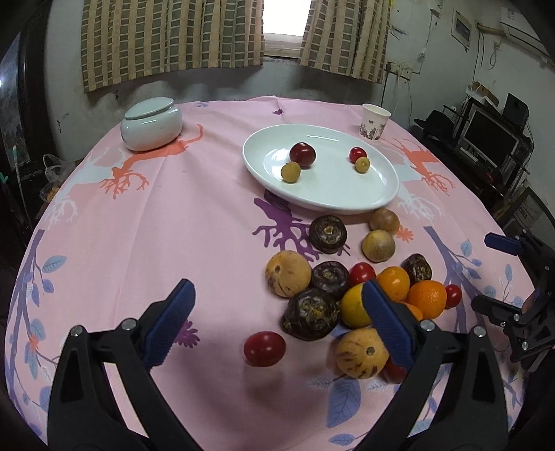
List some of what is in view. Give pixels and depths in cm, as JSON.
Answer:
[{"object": "white plate", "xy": [319, 203], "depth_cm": 23.3}]

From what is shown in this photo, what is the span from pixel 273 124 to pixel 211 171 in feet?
0.720

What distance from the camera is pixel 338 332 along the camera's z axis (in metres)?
0.170

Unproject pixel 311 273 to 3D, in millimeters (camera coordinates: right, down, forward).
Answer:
(32, 51, 198)

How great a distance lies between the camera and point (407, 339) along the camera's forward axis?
2.43 inches

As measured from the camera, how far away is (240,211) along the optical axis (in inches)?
10.10

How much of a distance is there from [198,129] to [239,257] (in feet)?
1.065

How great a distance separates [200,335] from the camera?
15.3 centimetres

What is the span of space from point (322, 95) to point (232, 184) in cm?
99.9

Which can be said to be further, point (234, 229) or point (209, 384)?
point (234, 229)

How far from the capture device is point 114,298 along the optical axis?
0.509 feet

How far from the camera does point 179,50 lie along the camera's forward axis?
599mm

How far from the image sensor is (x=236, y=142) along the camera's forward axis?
0.379m

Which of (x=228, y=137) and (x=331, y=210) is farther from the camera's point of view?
(x=228, y=137)

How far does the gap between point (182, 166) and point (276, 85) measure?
86.6 cm

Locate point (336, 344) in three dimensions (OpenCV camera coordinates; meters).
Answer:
(0.053, 0.111, 0.162)

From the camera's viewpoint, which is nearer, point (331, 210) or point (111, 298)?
point (111, 298)

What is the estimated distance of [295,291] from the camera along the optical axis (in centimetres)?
17.3
